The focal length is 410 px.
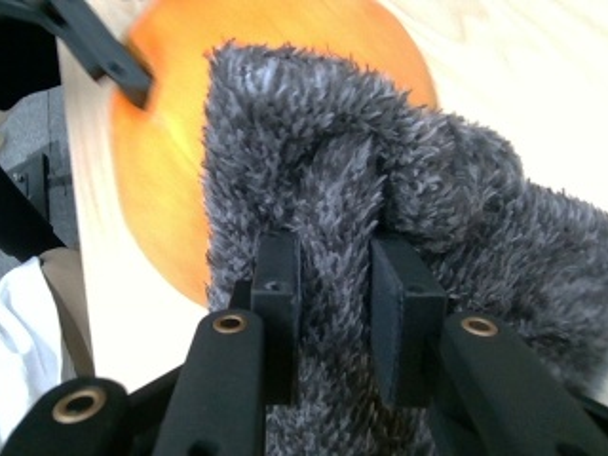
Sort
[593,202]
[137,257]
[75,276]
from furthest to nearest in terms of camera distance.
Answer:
[75,276]
[137,257]
[593,202]

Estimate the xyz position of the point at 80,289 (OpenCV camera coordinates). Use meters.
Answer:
(-0.171, 0.047, 0.309)

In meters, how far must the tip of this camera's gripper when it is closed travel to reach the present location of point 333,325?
0.032

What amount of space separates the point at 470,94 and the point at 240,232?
167mm

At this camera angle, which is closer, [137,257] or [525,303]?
[525,303]

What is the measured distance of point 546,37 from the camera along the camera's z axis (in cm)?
21.4

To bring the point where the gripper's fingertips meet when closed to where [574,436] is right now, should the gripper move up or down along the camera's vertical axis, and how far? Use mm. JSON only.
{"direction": "down", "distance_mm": 17}

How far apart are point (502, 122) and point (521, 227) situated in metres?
0.117

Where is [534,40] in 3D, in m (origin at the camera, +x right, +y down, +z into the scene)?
(0.118, -0.096, 0.215)

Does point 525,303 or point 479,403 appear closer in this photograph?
point 479,403

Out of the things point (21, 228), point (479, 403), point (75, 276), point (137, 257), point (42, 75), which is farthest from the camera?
point (42, 75)

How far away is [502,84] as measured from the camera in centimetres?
20.6

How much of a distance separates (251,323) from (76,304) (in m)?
0.290

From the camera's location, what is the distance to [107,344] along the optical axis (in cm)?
18.5

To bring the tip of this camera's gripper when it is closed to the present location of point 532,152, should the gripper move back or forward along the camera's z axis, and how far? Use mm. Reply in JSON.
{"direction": "forward", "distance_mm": 71}

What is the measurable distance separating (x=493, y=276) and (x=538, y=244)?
14 mm

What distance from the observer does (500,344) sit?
0.206 ft

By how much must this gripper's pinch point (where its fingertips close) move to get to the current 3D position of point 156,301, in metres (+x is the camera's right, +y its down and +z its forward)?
(-0.074, 0.028, 0.078)

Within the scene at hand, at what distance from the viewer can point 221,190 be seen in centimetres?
8.6

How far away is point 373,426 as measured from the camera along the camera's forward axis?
86 mm

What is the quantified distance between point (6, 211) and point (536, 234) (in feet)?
1.605

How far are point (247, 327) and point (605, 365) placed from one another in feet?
0.404

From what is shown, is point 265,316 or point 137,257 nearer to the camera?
point 265,316

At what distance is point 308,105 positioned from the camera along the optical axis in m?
0.077

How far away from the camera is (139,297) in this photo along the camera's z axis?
19.4 centimetres

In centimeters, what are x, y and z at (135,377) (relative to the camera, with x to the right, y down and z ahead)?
(-7.2, 6.4, 17.4)

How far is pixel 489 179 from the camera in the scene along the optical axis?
9.5 cm
